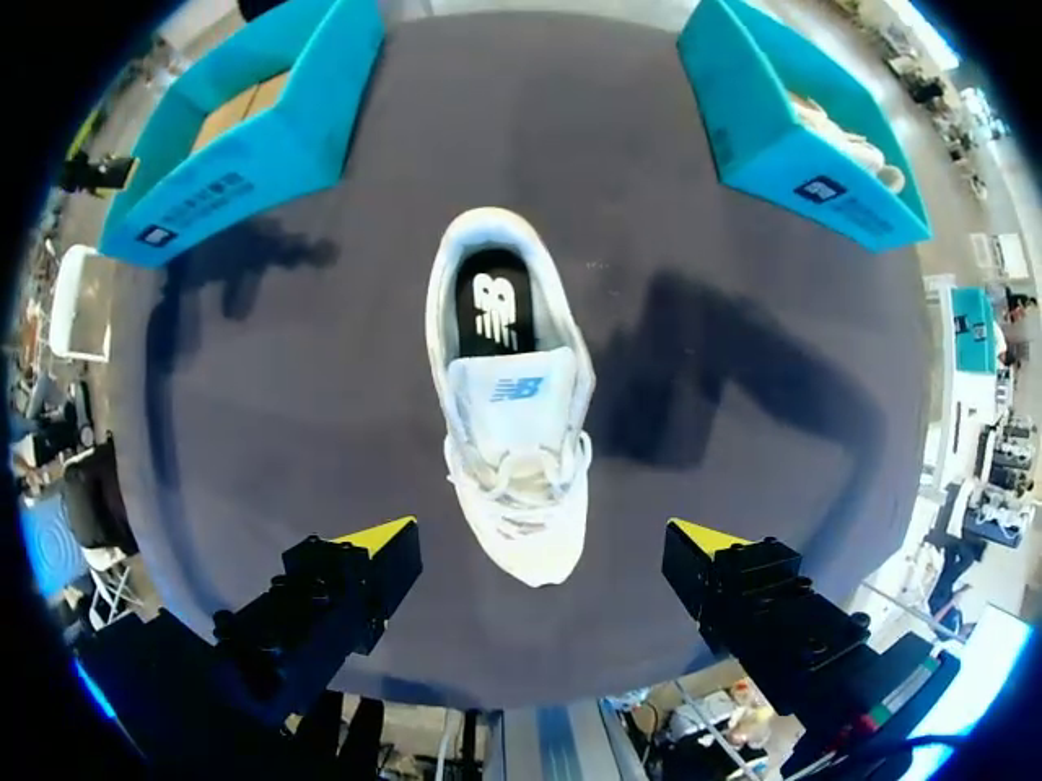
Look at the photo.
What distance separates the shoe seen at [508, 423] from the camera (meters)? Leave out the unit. 0.185
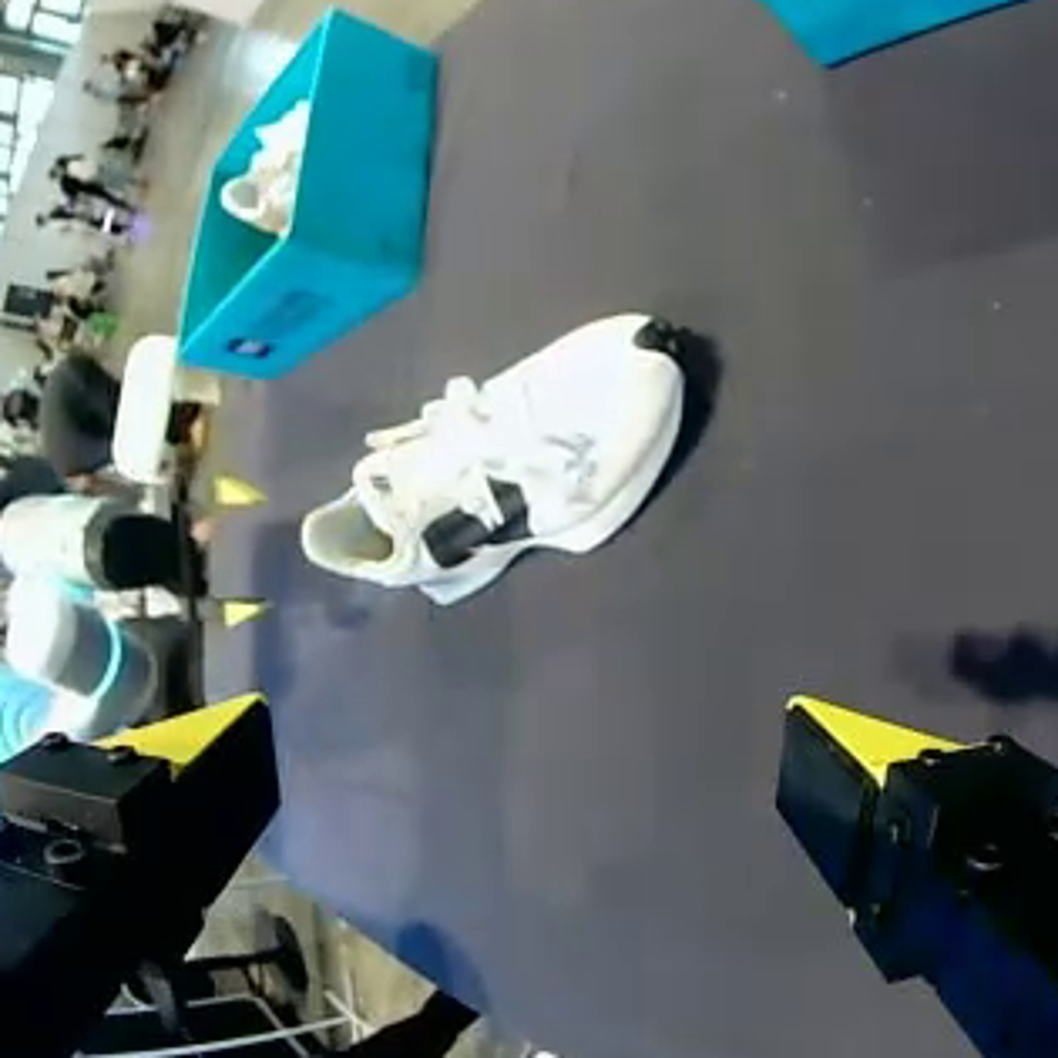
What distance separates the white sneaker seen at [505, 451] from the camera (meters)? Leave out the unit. 0.386
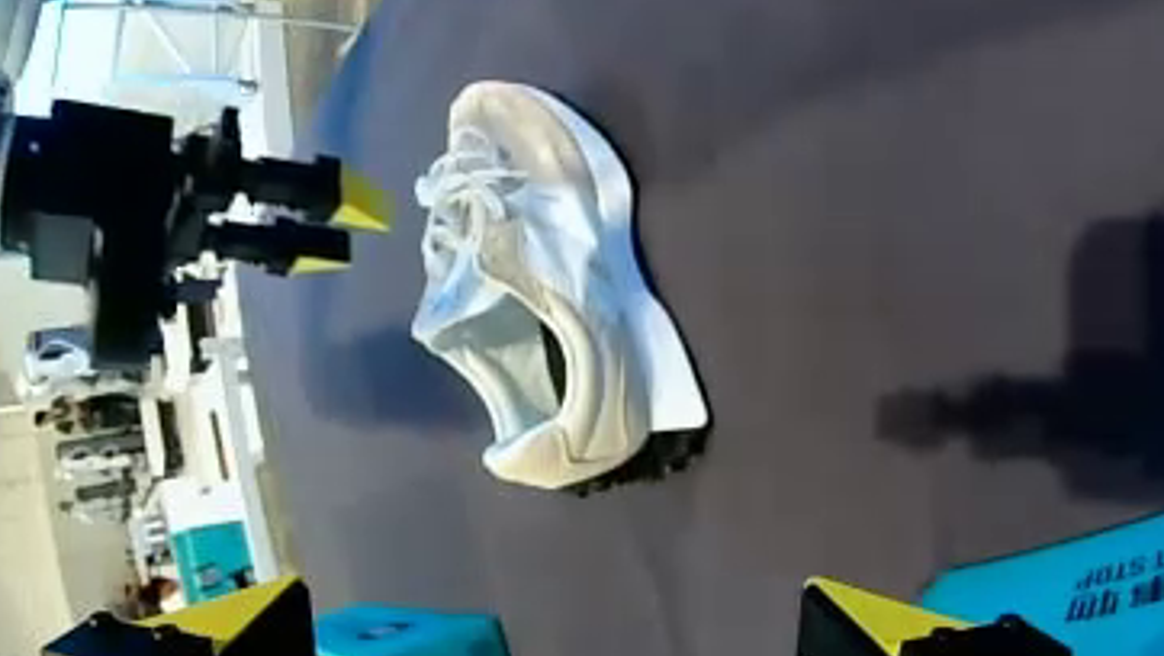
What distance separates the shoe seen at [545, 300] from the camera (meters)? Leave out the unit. 0.356
